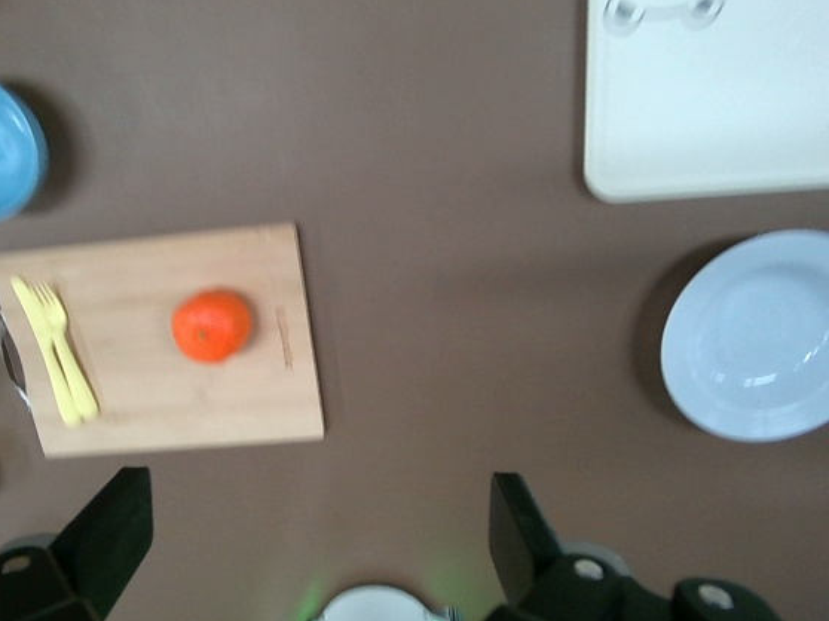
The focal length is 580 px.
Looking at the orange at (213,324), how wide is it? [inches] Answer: 3.0 in
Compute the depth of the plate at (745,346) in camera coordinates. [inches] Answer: 23.4 in
